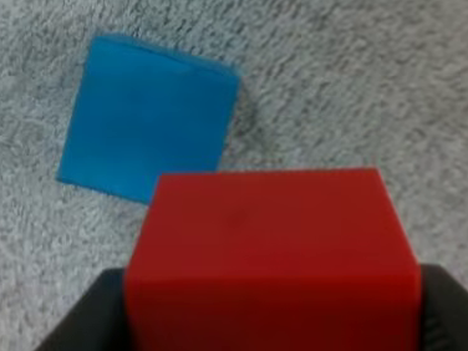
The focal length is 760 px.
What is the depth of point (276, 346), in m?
0.11
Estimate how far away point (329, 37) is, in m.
0.24
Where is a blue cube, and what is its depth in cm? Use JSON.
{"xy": [153, 105], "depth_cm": 21.2}
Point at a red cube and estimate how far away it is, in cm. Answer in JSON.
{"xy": [273, 284], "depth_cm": 10.7}
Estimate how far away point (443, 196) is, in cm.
24.5
